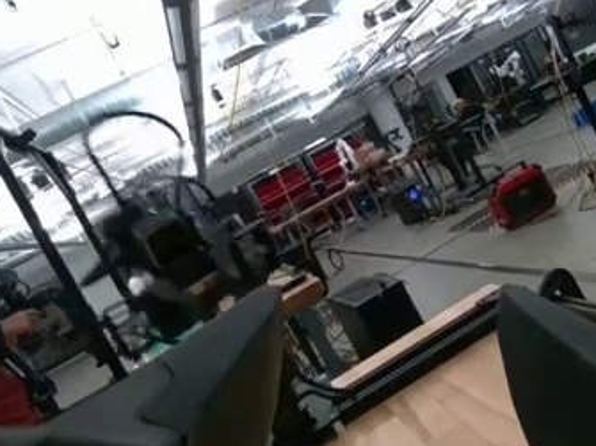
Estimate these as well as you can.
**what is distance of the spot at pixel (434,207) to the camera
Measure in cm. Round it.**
Around 547 cm.

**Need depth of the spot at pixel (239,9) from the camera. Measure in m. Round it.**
I'd say 5.20 m.

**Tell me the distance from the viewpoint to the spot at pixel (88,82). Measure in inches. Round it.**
About 196 in.

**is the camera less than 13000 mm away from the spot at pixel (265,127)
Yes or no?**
Yes.

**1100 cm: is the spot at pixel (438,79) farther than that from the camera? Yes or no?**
No.

